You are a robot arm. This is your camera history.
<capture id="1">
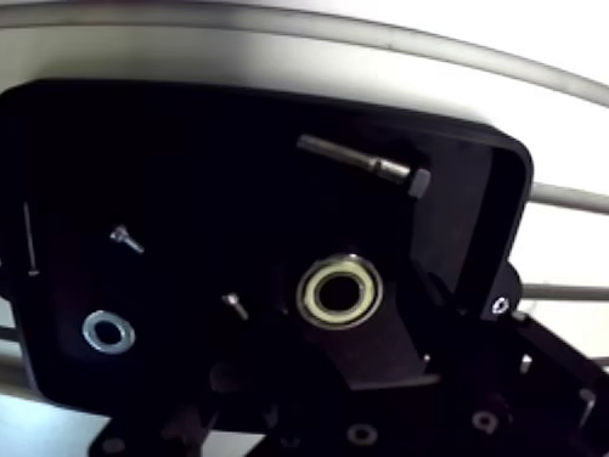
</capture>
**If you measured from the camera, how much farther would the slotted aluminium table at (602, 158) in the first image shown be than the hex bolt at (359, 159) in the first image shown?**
2.7 cm

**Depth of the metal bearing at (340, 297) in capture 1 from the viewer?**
18.0 cm

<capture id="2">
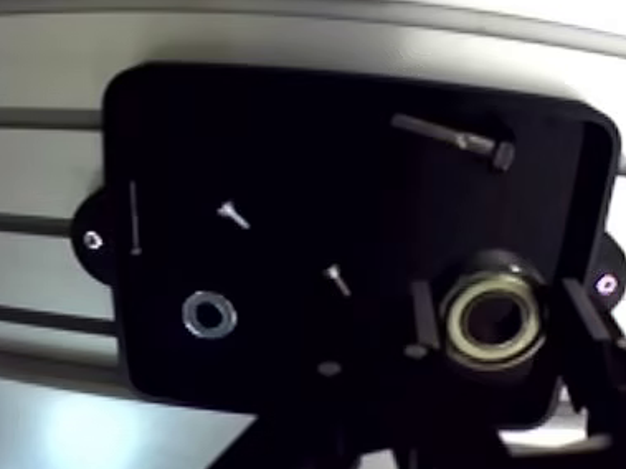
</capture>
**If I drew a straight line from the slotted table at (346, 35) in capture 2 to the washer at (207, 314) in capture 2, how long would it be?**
13.1 cm

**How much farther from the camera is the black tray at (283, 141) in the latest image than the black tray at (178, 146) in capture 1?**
8.6 cm

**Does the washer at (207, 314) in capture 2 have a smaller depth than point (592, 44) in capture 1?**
No

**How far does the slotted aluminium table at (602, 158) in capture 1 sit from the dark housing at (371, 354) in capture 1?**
14.0 cm

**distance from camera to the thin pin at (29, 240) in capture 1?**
16.3 cm

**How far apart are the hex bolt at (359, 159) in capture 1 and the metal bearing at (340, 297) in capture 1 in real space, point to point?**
5.6 cm

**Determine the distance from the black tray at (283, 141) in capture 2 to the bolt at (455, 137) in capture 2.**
6.5 cm

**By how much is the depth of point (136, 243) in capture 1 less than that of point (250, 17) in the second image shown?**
6.6 cm

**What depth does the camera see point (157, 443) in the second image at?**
30.6 cm

